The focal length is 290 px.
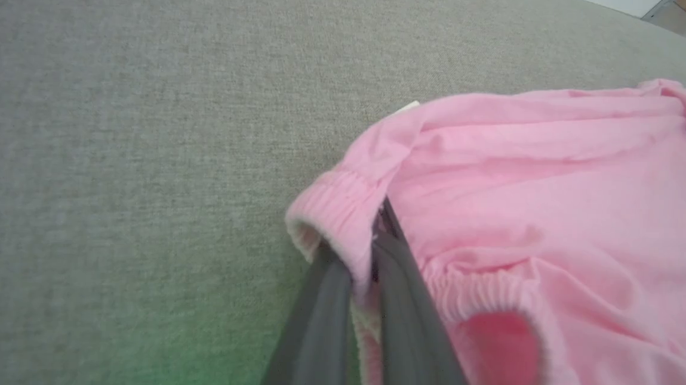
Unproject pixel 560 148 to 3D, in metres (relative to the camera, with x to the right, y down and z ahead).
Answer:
(0.115, -0.023, 0.151)

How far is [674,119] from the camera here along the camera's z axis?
19.1cm

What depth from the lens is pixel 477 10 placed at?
199mm

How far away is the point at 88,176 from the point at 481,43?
213 mm

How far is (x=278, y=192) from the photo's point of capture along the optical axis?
0.351 feet

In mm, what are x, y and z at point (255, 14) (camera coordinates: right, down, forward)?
(-43, -87, 139)

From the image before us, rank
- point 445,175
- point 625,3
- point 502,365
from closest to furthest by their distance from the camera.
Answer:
point 502,365 → point 445,175 → point 625,3

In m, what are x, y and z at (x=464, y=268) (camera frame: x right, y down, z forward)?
(0.047, 0.029, 0.114)

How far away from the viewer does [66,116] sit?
0.097m

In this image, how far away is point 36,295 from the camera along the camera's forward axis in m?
0.078

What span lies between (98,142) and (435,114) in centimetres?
12.9

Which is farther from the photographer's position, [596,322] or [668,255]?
[668,255]

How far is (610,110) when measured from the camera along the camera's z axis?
0.175 m

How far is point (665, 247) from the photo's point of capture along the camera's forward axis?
14.6 centimetres

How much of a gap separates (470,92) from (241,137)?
123mm

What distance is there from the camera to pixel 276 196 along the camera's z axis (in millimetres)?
106

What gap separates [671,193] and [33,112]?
316 mm

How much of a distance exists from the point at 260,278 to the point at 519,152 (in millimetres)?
130

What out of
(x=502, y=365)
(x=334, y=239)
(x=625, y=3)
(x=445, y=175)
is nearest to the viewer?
(x=334, y=239)

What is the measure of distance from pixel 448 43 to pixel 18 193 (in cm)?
20.3

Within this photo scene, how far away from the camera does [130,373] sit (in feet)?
0.256

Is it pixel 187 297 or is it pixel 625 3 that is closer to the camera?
pixel 187 297

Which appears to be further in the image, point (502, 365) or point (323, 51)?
point (323, 51)
